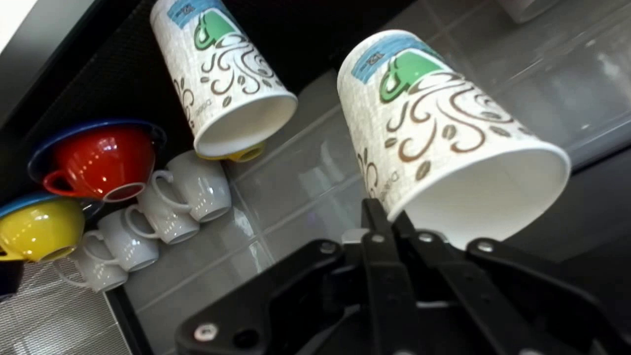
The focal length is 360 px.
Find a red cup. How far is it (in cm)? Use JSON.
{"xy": [104, 157], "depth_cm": 36.2}
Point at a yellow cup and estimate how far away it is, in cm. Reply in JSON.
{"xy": [40, 228], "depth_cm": 43.7}
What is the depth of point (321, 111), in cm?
55.1
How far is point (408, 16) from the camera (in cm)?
48.5
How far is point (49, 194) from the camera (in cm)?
42.6
